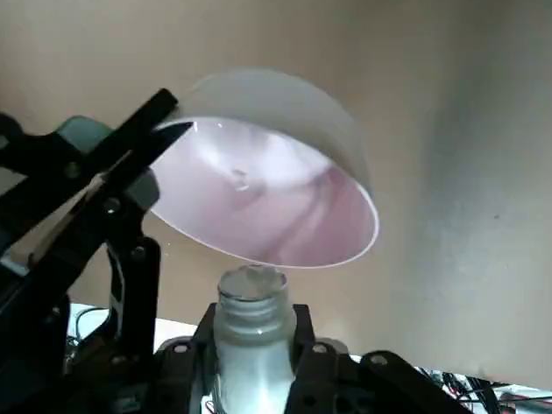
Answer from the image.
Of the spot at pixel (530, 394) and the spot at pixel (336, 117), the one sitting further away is the spot at pixel (530, 394).
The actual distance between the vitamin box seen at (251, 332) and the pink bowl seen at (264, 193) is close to 105 millimetres.
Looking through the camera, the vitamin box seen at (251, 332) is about 116 millimetres away.
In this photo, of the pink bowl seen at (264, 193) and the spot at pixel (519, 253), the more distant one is the spot at pixel (519, 253).
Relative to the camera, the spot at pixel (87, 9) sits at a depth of 334 millimetres.
